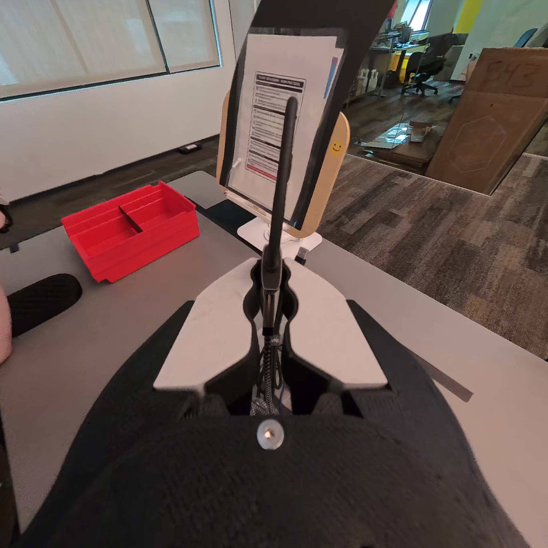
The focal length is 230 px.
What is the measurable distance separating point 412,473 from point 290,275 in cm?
7.9

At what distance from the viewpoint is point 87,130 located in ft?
7.49

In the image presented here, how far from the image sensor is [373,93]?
4.50 metres

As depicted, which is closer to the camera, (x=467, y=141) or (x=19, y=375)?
(x=19, y=375)

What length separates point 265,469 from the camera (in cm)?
4.5

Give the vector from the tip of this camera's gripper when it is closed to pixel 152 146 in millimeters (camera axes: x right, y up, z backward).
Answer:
(-1454, 1520, -2610)

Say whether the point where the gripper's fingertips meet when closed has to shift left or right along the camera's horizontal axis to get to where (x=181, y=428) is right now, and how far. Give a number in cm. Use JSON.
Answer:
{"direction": "left", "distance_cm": 1.9}

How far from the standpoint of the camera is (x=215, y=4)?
2.50 metres

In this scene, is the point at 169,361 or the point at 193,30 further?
the point at 193,30

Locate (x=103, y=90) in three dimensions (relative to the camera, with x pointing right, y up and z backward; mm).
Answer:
(-1654, 1787, -2233)

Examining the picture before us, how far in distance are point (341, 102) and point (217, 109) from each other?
3455 mm

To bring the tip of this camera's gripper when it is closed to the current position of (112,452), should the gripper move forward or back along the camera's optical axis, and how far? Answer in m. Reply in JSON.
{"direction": "back", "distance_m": 0.094}

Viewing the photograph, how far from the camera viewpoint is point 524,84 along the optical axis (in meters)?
1.62

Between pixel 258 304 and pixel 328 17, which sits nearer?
pixel 258 304

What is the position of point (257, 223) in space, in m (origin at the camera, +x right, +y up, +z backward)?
(-0.052, 0.161, -0.730)

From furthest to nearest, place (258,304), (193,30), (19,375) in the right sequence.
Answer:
1. (193,30)
2. (19,375)
3. (258,304)

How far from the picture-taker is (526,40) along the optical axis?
11.195ft

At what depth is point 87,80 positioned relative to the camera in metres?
2.17

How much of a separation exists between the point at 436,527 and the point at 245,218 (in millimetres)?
760

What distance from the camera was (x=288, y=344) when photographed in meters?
0.08

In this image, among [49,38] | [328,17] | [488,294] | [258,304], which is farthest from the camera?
[49,38]

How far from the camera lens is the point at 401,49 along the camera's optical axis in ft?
13.82

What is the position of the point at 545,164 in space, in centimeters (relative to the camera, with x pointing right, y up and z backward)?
(293.6, 117.9, -248.3)

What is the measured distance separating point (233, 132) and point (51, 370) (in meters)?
0.62

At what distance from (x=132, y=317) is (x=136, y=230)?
30.3 cm

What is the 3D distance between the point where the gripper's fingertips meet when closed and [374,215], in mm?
2074

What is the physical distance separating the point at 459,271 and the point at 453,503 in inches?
74.66
